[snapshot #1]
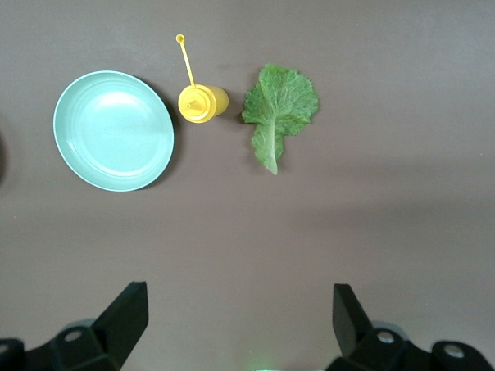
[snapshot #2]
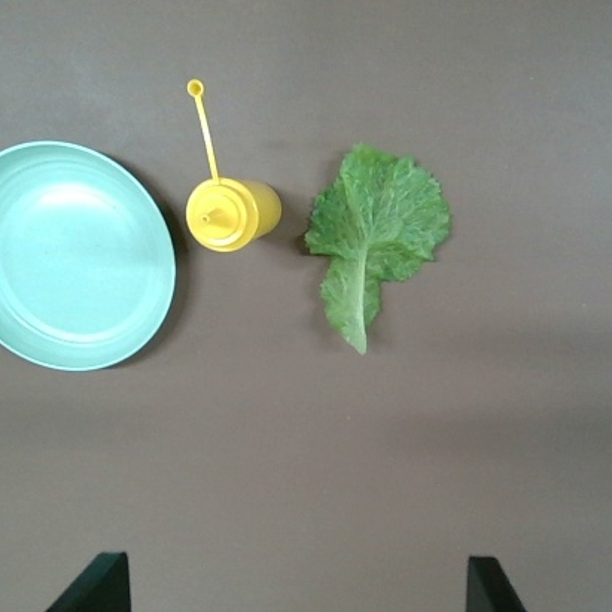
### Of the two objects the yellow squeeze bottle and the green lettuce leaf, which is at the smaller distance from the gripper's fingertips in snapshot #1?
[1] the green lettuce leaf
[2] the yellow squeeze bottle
2

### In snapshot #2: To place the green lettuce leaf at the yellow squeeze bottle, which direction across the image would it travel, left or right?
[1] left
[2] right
1

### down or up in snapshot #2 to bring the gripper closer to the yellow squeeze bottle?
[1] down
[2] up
2

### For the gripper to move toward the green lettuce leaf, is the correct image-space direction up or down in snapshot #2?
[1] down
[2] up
2

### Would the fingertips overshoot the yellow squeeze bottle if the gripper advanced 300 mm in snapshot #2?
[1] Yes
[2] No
1

